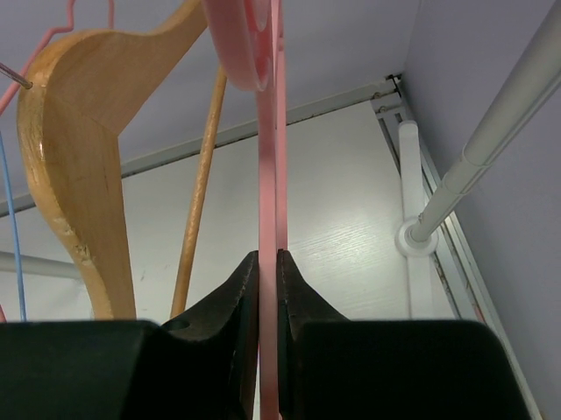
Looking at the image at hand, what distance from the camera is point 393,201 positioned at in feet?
1.780

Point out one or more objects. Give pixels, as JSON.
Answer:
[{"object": "wooden hanger", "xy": [70, 157]}]

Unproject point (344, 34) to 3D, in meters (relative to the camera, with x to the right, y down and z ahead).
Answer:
(0.087, -0.252, 0.486)

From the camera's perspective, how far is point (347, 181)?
56.3 centimetres

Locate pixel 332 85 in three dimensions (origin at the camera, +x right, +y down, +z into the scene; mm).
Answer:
(85, -215, 585)

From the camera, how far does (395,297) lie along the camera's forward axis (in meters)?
0.503

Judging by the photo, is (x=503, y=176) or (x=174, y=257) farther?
(x=174, y=257)

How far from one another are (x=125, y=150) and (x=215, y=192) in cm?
18.2

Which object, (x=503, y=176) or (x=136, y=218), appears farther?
(x=136, y=218)

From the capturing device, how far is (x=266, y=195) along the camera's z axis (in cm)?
13.4

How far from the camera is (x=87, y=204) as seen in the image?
137 millimetres

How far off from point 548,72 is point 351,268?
0.415m

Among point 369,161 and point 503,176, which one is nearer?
point 503,176

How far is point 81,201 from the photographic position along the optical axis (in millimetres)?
134

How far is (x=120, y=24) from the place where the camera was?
0.393 meters

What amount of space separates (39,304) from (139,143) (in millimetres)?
326

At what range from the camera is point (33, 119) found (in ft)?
0.386

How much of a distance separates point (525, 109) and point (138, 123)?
0.540 metres
